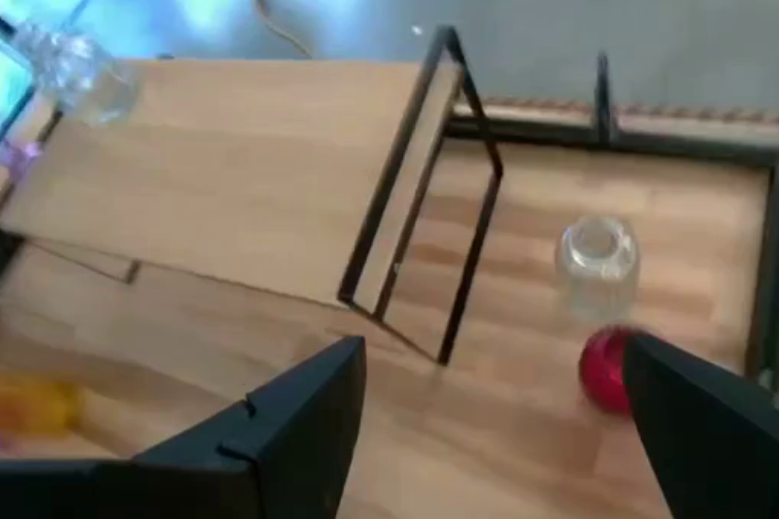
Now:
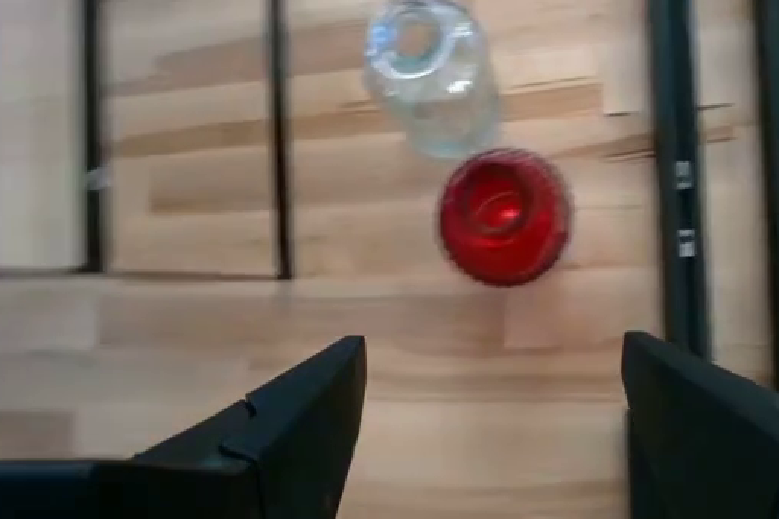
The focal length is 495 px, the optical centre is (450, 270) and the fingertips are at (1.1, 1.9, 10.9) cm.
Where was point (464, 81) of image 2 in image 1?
[618, 273]
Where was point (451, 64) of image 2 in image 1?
[614, 261]
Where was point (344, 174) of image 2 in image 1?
[508, 305]
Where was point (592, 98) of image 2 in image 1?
[705, 309]
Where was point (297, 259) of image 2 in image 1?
[454, 354]
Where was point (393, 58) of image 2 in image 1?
[580, 247]
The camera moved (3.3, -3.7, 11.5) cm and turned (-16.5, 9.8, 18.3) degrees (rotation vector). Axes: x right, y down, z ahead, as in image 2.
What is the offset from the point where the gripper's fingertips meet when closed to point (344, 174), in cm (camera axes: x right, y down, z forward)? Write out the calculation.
In image 1: (508, 305)
Lens distortion: small
Corrected for the turn = (508, 305) rotated by (16.5, -9.8, -18.3) degrees = (409, 156)
Shift in x = 409 − 344 = 65 px
Pixels from centre = 409 − 450 = -41 px
Depth = (focal length × move right − pixels from centre × move ahead) / shift = (495 × 3.3 − (-41) × 11.5) / 65 = (1633.5 − (-471.5)) / 65 = 2105 / 65 = 32.4 cm
Right of the camera = (x − centre x) × depth / focal length = (344 − 450) × 32.4 / 495 = -6.9 cm
Down from the camera = (y − centre y) × depth / focal length = (174 − 270) × 32.4 / 495 = -6.3 cm
Offset = (right, down, depth) − fingertips = (-6.9, -6.3, 32.4) − (1.1, 1.9, 10.9) = (-8.0, -8.2, 21.5) cm
Is that point where the fingertips would close? no
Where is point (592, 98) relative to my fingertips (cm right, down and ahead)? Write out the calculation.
In image 1: (705, 309)
Lens distortion: small
Corrected for the turn = (705, 309) rotated by (16.5, -9.8, -18.3) degrees = (591, 102)
Shift in y = 102 − 98 = 4 px, too small to triangulate
Depth by eye ≈ 29.0 cm
Right of the camera = (x − centre x) × depth / focal length = (592 − 450) × 29.0 / 495 = 8.3 cm
Down from the camera = (y − centre y) × depth / focal length = (98 − 270) × 29.0 / 495 = -10.1 cm
Offset = (right, down, depth) − fingertips = (8.3, -10.1, 29.0) − (1.1, 1.9, 10.9) = (7.2, -12.0, 18.1) cm
Is that point where the fingertips would close? no
